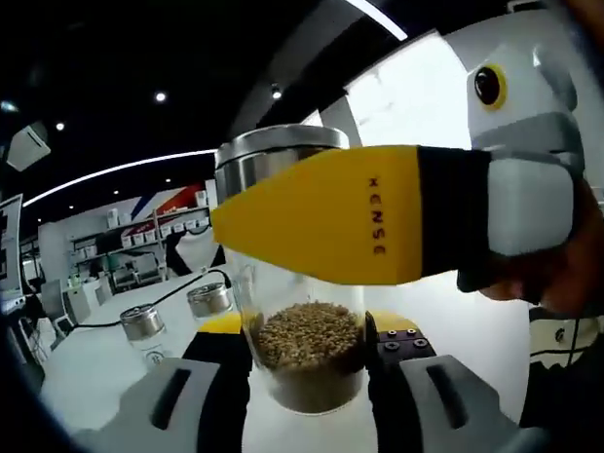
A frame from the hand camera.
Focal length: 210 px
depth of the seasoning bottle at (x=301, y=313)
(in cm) Estimated at 7.4 centimeters.
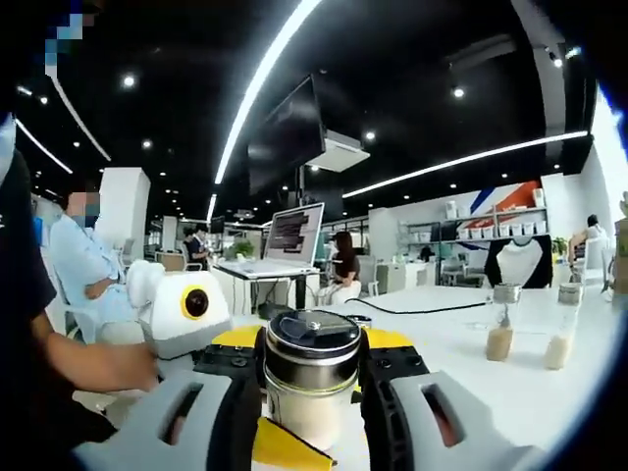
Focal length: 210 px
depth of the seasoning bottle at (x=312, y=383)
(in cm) Estimated at 8.1 centimeters.
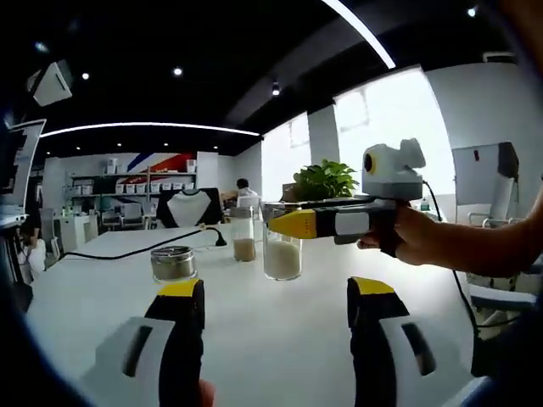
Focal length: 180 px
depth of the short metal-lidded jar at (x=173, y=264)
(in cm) Estimated at 12.7 centimeters.
